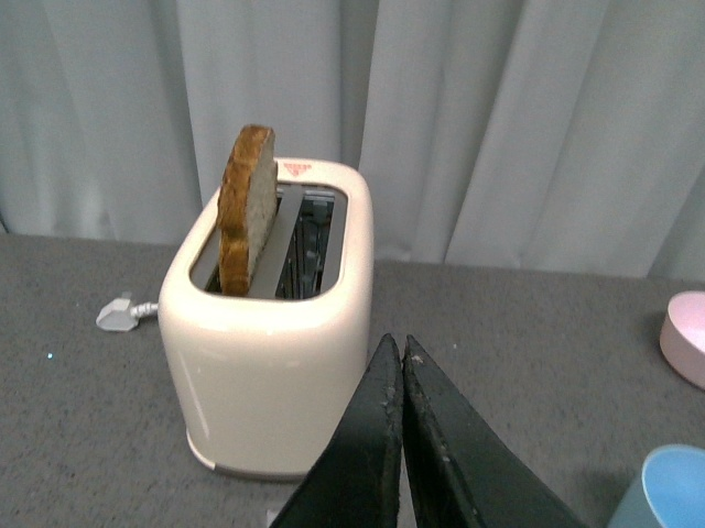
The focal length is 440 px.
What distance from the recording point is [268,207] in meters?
0.288

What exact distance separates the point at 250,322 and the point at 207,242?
8.4 centimetres

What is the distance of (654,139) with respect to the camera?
0.449 m

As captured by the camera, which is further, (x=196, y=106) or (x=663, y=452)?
(x=196, y=106)

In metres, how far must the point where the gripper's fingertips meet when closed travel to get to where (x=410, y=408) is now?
0.022

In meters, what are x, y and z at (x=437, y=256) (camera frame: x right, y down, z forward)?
(0.110, -0.017, 0.566)

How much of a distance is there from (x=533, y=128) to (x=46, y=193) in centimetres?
58.4

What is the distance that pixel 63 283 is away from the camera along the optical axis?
0.498 meters

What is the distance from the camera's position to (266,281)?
0.261 metres

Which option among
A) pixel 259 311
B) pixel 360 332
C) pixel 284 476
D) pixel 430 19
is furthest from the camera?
pixel 430 19

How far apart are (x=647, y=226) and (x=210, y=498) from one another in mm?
539

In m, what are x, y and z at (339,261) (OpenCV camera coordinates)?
(-0.008, -0.006, 0.276)

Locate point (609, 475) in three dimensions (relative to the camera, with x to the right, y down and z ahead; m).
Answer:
(0.203, 0.162, 0.343)

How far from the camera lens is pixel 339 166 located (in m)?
0.383

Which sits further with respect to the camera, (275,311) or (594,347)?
(594,347)

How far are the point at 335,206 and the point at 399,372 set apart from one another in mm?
263

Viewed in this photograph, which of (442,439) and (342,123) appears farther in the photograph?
(342,123)

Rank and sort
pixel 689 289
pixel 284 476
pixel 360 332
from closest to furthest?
1. pixel 360 332
2. pixel 284 476
3. pixel 689 289

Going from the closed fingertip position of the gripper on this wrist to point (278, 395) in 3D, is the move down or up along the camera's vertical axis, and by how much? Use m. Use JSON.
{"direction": "down", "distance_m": 0.055}

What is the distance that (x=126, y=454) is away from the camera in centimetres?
33.4

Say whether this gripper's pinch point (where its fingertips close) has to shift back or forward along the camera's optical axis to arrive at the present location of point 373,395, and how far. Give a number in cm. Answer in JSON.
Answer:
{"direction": "back", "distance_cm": 2.4}

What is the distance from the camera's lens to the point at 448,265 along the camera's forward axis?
0.566m

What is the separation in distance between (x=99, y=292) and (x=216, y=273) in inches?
11.67

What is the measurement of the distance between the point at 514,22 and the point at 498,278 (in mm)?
283

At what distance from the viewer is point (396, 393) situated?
0.257ft

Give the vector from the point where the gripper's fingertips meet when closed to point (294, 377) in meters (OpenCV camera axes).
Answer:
(-0.043, 0.042, 0.146)

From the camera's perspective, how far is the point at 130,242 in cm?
57.4
